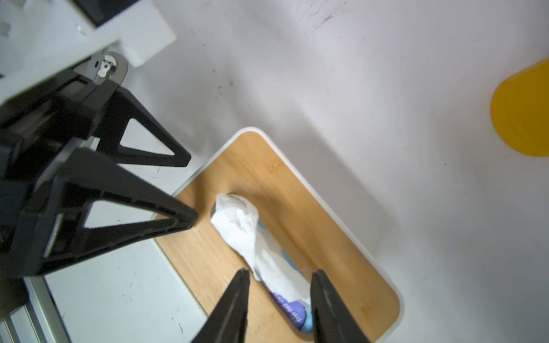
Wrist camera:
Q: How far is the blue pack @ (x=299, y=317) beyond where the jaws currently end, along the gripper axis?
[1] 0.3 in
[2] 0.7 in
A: [2]
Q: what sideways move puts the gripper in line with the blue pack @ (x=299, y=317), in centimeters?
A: 1.6 cm right
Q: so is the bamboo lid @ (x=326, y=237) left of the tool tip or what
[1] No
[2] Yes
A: [1]
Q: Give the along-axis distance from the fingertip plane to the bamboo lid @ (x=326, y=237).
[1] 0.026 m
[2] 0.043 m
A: [2]
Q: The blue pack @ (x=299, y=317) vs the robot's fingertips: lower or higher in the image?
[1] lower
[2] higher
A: [1]
